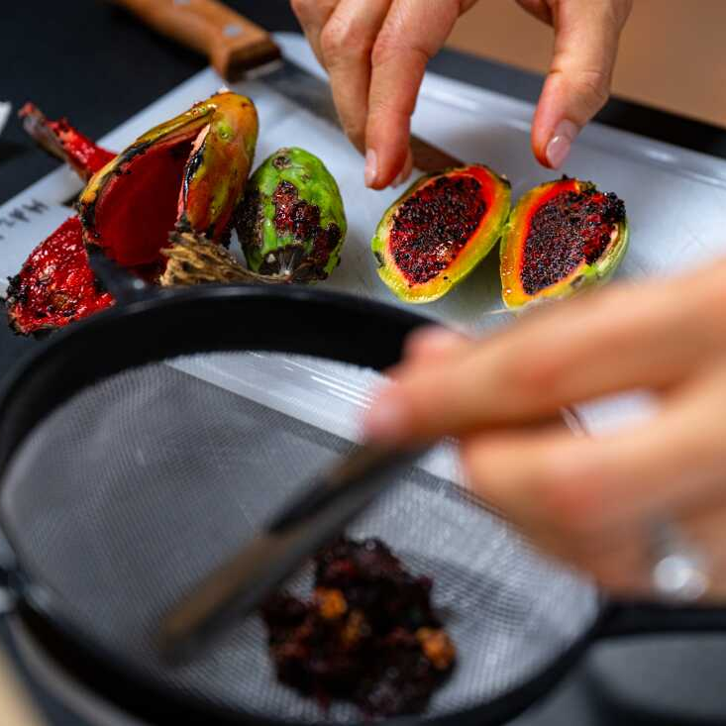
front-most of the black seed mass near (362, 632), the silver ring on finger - The silver ring on finger
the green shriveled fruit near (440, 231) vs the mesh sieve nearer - The mesh sieve
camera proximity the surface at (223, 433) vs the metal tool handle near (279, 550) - The metal tool handle near (279, 550)
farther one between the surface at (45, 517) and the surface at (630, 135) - The surface at (630, 135)
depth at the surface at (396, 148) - 617 millimeters
